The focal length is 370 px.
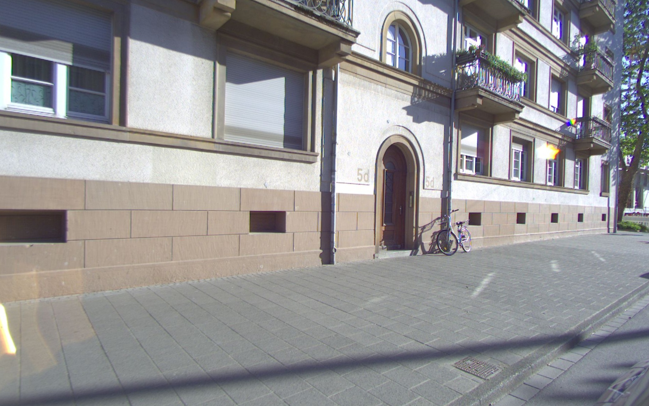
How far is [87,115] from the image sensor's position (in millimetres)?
5462

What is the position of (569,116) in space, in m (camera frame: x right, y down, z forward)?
(11.51, -3.89, 17.24)

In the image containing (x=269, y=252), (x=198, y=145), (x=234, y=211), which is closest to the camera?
(x=198, y=145)

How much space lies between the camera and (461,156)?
1156 centimetres

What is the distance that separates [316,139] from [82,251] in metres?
4.61

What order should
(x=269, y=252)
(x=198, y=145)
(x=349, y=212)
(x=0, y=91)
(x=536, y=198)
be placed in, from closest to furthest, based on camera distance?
(x=0, y=91) → (x=198, y=145) → (x=269, y=252) → (x=349, y=212) → (x=536, y=198)

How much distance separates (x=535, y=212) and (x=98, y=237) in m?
15.5

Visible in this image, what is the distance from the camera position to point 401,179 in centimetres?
1018

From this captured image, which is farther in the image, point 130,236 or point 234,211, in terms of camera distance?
point 234,211

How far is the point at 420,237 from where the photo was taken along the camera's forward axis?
10260mm

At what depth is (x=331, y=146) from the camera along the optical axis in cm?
813

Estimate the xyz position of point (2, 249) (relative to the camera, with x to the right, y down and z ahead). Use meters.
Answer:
(-4.11, 0.56, 4.68)

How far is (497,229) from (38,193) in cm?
1282

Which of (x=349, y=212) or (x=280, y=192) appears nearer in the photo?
(x=280, y=192)

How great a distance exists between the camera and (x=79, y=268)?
519 cm

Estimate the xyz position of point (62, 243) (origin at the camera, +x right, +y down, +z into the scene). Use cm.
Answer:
(-362, 54, 507)

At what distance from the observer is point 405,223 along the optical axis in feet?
33.7

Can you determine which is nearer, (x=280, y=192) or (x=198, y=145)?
(x=198, y=145)

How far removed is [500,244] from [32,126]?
1310cm

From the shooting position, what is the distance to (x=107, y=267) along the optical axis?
5404 mm

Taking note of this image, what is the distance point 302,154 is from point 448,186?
5.46 metres

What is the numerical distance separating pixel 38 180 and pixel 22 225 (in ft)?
2.21

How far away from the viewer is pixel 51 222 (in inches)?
206
